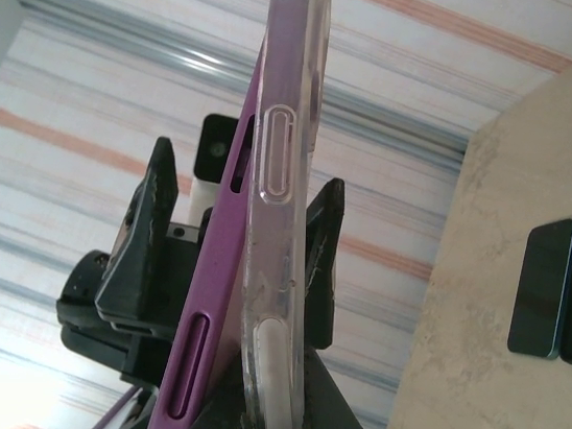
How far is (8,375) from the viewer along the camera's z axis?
2.336ft

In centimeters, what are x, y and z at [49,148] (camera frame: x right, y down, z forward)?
(-46.4, -12.9, 79.2)

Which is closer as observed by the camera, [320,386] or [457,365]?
[320,386]

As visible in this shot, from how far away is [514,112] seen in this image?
664 mm

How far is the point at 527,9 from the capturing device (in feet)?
1.651

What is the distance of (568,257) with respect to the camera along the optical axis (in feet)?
1.356

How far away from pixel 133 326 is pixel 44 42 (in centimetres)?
86.6

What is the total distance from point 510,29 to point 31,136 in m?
0.833

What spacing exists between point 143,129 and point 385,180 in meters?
0.496

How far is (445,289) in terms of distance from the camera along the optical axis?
2.205ft

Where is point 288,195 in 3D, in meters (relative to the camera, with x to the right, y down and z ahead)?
(0.000, -0.003, 0.072)

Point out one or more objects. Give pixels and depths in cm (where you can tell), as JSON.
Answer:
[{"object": "clear phone case", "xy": [283, 188]}, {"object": "purple phone", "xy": [216, 292], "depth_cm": 8.8}, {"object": "bench", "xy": [485, 322], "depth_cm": 52.9}]

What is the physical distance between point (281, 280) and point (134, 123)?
32.58 inches

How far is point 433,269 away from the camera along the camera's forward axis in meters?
0.741

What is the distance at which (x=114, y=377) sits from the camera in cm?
72.8

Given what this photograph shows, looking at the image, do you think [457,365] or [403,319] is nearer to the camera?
[457,365]

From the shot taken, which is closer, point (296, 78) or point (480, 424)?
point (296, 78)

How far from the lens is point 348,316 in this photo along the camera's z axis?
786 millimetres
